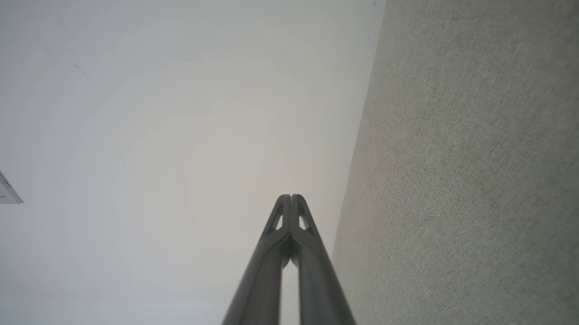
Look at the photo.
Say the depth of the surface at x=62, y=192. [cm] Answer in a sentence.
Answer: The camera is 55.1 centimeters from the surface at x=62, y=192.
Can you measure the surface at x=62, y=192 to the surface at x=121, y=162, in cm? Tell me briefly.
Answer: 19.1 centimeters or so.
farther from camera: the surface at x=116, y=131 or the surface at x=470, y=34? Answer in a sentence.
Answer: The surface at x=116, y=131, it's more distant.
